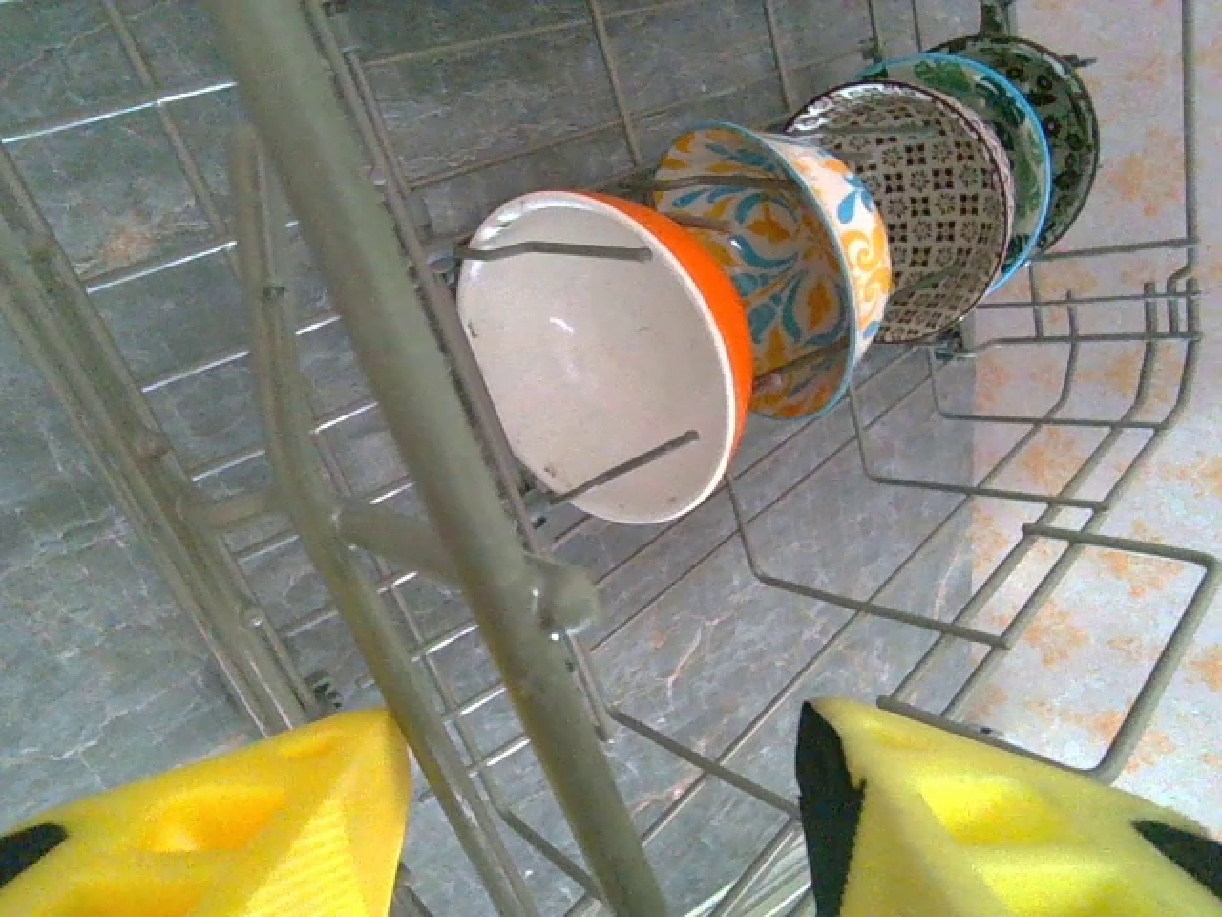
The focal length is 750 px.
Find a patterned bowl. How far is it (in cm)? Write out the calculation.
Pixel: (930, 161)
Opposite edges: (868, 83), (969, 308)
Span in the image = √((969 − 868)² + (308 − 83)²) = 247 px
True span ≈ 10.4 cm
Distance from the camera = focal length × true span / span in the image = 750 × 10.4 / 247 = 31.6 cm
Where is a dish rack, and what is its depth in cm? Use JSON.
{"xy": [697, 831], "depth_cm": 42.2}
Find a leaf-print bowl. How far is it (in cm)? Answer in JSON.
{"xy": [799, 237], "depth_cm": 31.9}
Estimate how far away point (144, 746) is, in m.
0.25
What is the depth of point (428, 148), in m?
0.29
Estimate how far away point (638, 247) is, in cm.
21.7
